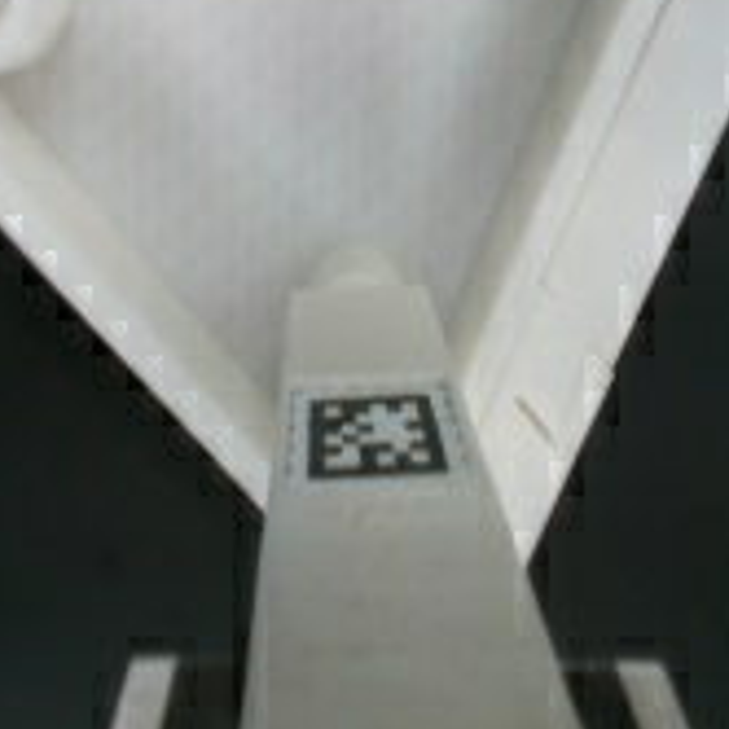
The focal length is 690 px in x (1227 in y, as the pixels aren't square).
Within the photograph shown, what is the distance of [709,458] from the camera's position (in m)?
0.199

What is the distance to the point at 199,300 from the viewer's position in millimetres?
181

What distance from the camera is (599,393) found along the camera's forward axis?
0.166m

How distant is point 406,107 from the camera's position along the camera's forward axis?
0.582 feet

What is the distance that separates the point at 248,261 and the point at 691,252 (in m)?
0.119

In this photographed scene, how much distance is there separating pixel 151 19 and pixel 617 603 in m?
0.156

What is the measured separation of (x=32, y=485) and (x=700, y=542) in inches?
7.40

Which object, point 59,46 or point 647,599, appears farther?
point 647,599

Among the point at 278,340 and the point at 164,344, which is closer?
the point at 164,344

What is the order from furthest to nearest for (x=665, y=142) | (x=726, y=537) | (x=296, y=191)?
1. (x=726, y=537)
2. (x=296, y=191)
3. (x=665, y=142)

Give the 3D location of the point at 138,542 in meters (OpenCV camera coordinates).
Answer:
(-0.063, 0.028, 0.194)

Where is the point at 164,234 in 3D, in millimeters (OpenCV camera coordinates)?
(-52, -19, 178)

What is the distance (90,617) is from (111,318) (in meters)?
0.065

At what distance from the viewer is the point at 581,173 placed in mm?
157

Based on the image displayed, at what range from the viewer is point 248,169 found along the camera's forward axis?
0.581 ft

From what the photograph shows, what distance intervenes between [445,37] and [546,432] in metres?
0.061

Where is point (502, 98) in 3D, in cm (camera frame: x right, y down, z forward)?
(3.5, -3.8, 17.9)

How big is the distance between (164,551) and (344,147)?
0.267ft

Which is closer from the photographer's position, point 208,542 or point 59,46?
point 59,46

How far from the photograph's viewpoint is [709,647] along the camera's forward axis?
20.7cm

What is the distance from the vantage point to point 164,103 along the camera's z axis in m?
0.173

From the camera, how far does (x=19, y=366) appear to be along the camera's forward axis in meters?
0.184

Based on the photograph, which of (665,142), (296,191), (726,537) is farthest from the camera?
(726,537)
